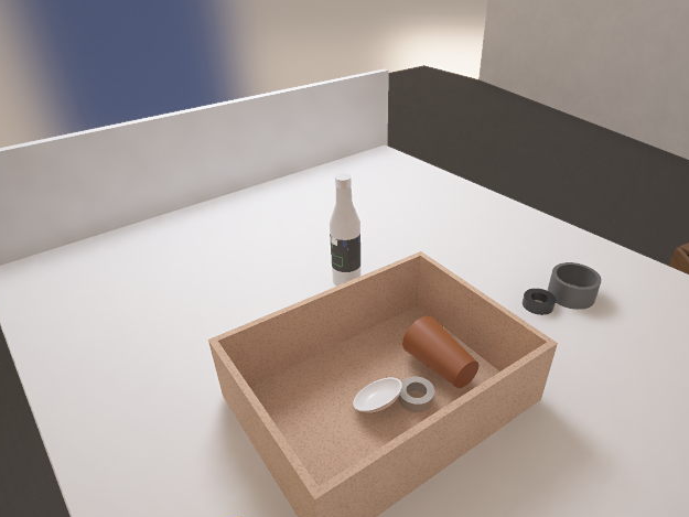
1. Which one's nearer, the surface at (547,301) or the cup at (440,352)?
The cup at (440,352)
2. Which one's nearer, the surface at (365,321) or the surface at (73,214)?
The surface at (365,321)
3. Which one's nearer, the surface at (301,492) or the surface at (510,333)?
The surface at (301,492)
